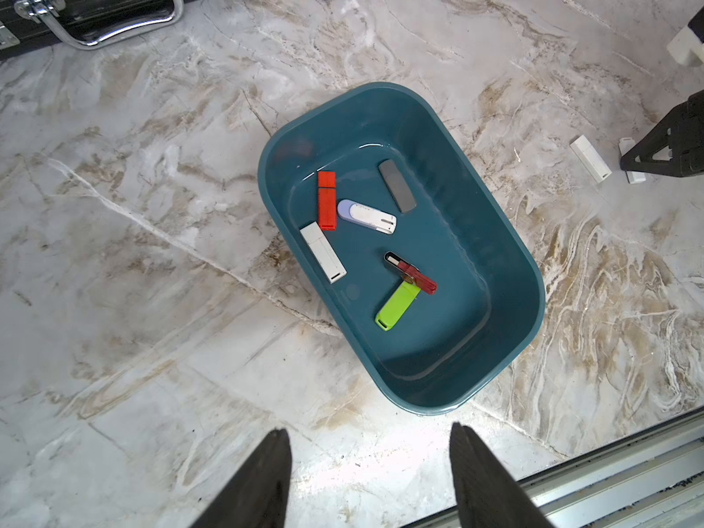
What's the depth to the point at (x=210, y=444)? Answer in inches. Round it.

approximately 10 inches

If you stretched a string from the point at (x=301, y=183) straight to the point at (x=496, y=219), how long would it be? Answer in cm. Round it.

approximately 18 centimeters

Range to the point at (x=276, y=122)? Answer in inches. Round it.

approximately 12 inches

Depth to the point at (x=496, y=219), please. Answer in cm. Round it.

approximately 25 centimeters

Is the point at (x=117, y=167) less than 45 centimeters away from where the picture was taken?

yes

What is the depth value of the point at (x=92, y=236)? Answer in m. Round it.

approximately 0.27 meters

